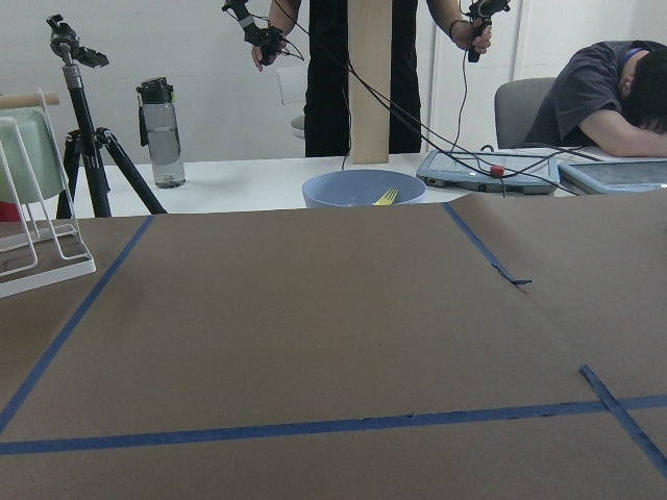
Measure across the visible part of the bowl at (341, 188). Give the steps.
True size: about 19.7 cm
Edges: (302, 189), (425, 185)
Size in pixels = sqrt((425 - 302)^2 + (189 - 185)^2) = 123 px
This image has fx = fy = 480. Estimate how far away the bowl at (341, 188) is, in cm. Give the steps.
Distance from the camera = focal length * true size / size in pixels = 480 * 19.7 / 123 = 76.9 cm
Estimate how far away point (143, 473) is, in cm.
28.0
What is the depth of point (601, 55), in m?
1.332
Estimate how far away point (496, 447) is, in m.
0.292
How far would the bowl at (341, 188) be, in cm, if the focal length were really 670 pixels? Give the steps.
Distance from the camera = focal length * true size / size in pixels = 670 * 19.7 / 123 = 107.3 cm
